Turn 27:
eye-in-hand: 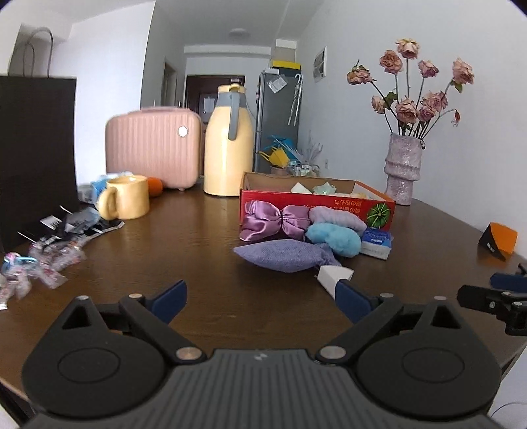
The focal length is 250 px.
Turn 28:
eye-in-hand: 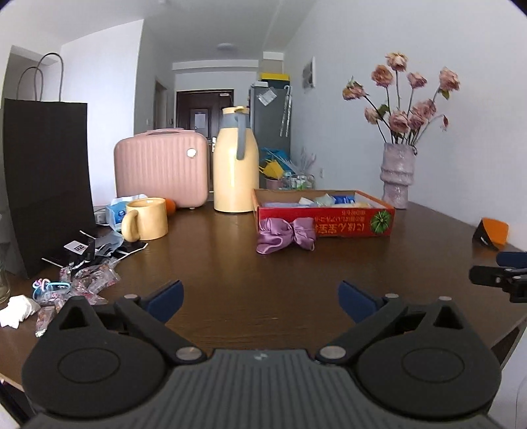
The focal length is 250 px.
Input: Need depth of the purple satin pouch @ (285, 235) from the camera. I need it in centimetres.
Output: around 44 cm
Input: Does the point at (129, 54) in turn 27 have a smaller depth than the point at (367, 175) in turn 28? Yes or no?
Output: no
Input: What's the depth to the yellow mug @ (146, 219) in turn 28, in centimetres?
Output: around 48 cm
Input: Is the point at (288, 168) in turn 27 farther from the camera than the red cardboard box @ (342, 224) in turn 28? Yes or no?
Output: yes
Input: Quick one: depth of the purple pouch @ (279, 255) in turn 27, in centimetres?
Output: around 28 cm
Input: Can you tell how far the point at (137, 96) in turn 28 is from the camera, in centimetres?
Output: around 245 cm
